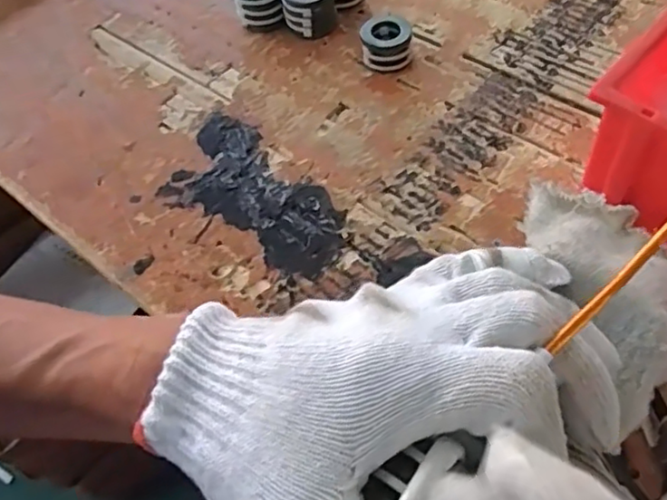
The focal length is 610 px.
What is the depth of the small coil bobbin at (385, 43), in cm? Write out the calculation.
Edges: (386, 15), (386, 72)
Physical span ~ 5.2 cm
Span in pixels = 72 - 15 = 57 px
Depth = focal length * physical span / span in pixels = 610 * 5.2 / 57 = 55.6 cm
